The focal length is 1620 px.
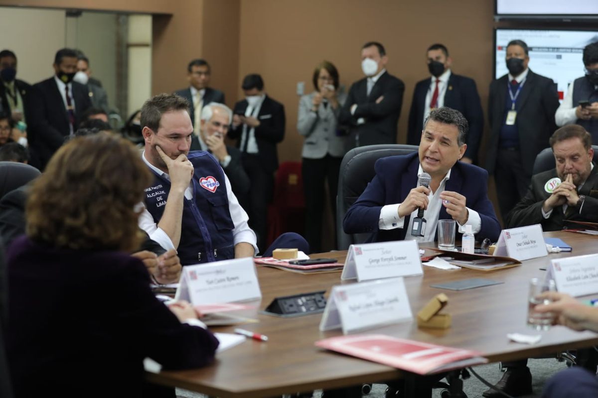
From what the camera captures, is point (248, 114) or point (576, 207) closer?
point (576, 207)

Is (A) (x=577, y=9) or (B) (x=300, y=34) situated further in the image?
(B) (x=300, y=34)

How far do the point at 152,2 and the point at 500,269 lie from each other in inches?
404

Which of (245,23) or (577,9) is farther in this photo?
(245,23)

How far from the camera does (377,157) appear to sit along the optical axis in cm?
780

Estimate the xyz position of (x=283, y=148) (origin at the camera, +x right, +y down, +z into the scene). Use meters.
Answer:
(-0.16, -0.53, 16.86)

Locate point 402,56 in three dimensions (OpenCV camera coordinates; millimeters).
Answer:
(976, -1343, 15285)

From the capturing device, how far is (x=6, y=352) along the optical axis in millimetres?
3399

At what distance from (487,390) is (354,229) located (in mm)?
1065

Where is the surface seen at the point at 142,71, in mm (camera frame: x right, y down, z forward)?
(-1682, -1372, 17379)

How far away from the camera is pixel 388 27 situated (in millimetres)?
15445

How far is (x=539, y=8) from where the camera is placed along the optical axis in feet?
44.9

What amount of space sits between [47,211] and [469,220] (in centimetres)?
385

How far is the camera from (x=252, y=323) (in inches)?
169

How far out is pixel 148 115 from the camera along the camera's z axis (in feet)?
22.3

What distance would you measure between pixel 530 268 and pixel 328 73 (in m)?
8.78

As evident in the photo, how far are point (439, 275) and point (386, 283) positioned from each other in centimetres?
151

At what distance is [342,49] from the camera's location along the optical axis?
52.2 feet

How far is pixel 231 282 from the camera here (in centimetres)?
472

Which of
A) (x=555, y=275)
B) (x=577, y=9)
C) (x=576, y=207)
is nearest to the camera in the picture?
(x=555, y=275)

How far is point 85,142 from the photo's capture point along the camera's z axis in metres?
3.60

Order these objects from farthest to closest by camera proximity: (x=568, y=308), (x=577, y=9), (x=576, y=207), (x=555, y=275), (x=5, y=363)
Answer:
(x=577, y=9), (x=576, y=207), (x=555, y=275), (x=568, y=308), (x=5, y=363)

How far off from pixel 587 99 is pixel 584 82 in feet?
0.62
